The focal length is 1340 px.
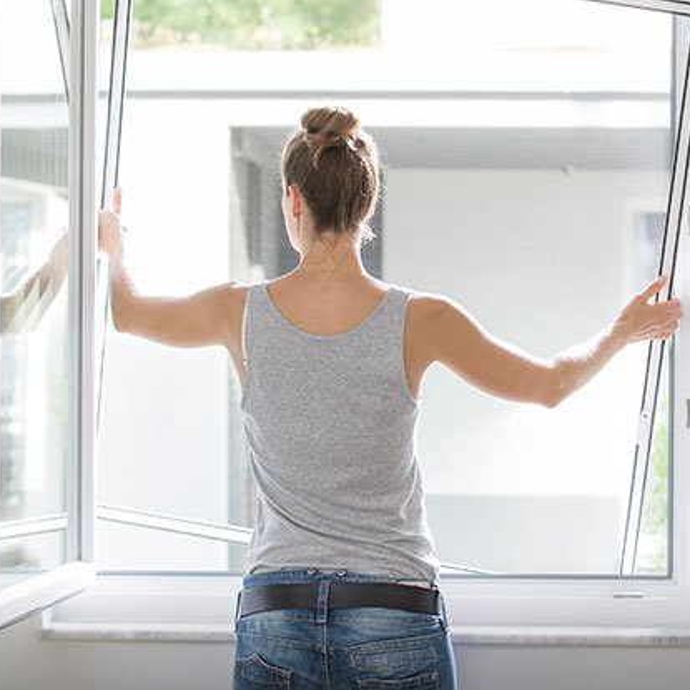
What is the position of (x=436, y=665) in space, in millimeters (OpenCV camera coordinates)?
(156, 546, 2304)

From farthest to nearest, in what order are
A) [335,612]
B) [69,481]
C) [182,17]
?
[182,17], [69,481], [335,612]

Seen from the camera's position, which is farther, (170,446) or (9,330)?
(170,446)

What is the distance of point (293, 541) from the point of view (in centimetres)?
234

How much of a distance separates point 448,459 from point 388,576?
26.4 inches

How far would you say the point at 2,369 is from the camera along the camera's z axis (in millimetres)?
2439

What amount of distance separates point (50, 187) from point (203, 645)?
3.28ft

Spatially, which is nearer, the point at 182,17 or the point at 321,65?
the point at 321,65

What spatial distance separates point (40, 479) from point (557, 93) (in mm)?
1337

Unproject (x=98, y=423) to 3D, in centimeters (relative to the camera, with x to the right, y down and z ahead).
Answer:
(-54, 17, 300)

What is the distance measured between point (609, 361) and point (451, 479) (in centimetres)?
48

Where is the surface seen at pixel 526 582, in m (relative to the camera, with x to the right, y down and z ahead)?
(0.39, 0.51, 2.91)

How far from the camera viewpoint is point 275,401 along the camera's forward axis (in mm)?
2327

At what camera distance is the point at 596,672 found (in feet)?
9.14

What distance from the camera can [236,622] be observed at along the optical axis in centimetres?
239

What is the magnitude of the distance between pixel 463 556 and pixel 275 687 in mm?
790

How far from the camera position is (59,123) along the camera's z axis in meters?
2.68

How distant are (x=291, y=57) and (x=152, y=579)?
119 centimetres

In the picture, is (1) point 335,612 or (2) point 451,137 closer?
(1) point 335,612

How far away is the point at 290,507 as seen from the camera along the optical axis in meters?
2.37

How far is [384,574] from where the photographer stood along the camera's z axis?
7.62 feet

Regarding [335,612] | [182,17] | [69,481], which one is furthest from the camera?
[182,17]

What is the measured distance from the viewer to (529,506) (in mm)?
2951
